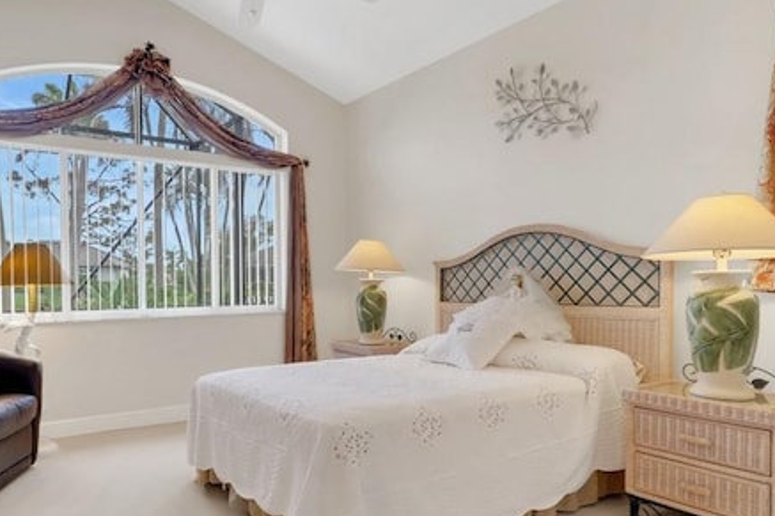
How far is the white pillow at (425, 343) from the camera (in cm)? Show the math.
Edge pixels: (407, 354), (443, 333)
Real size ≈ 27.7 cm
Size in pixels = √((443 − 407)² + (354 − 333)²) = 42 px
Focal length ≈ 570 px
Distance = focal length × real size ÷ size in pixels = 570 × 27.7 ÷ 42 = 375.9 cm
